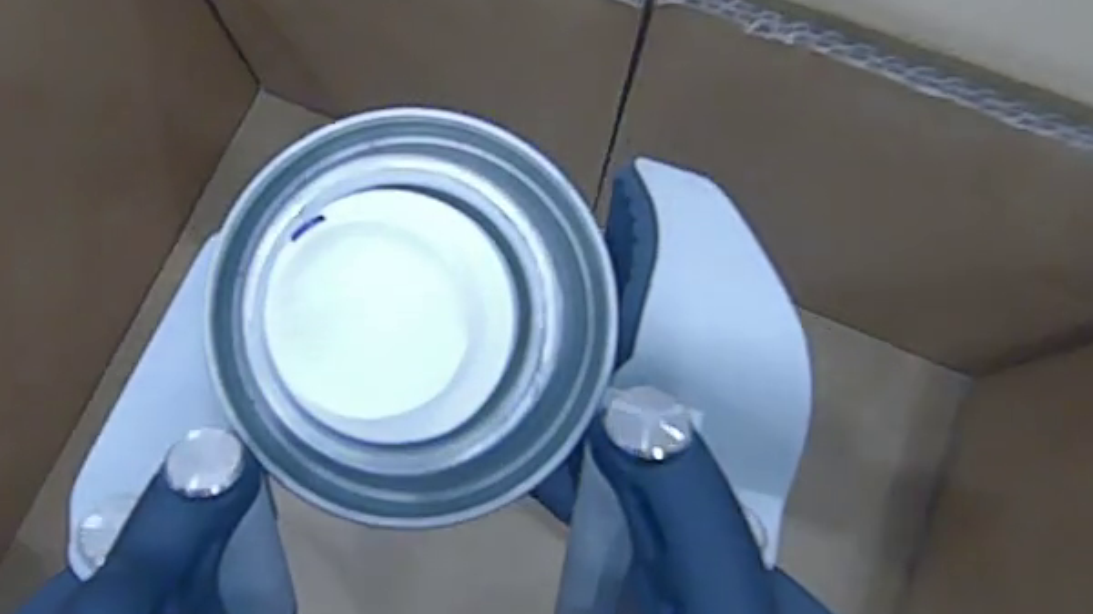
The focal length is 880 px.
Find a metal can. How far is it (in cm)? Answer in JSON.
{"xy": [412, 314], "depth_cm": 9.2}
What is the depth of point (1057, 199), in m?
0.192
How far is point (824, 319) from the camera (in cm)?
31.5
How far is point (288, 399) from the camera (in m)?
0.092
